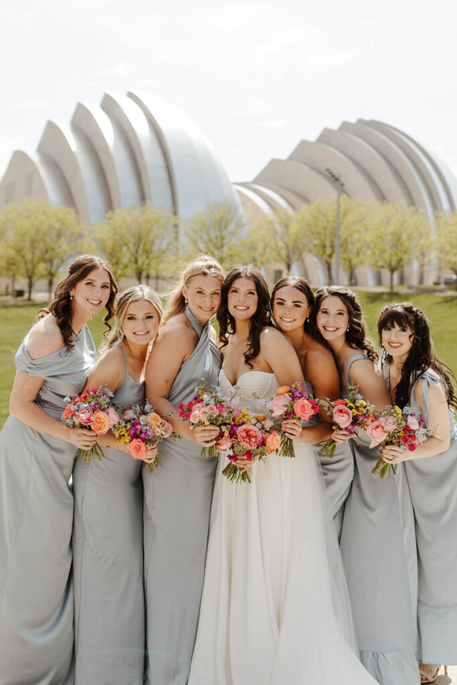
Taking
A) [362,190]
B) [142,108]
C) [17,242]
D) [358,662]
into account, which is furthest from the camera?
[362,190]

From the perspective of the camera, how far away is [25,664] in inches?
146

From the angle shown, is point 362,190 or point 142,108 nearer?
point 142,108

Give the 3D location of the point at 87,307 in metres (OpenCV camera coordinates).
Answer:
(-1.04, -0.26, 3.98)

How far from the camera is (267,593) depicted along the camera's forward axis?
12.2 ft

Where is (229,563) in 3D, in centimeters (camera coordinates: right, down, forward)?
(1, 158, 386)

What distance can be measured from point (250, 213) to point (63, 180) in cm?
1846

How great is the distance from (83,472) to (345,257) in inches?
1510

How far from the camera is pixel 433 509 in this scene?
4.04m

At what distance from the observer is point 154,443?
3.57m

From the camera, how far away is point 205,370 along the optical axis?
4.00 metres

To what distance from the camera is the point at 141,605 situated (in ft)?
12.8

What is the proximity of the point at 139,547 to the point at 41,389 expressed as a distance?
1363mm

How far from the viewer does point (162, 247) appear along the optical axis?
3631cm

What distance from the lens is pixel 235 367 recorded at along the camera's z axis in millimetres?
4074

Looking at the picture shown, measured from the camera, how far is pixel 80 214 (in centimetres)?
4241

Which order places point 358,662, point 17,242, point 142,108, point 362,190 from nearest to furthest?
point 358,662 → point 17,242 → point 142,108 → point 362,190

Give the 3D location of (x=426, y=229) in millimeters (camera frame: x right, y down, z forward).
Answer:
(14481, -8244, 39406)

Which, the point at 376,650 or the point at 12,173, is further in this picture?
the point at 12,173

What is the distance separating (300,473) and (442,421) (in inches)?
42.1

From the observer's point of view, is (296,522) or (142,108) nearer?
(296,522)

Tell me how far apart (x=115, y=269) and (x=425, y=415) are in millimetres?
31689

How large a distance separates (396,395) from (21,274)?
116ft
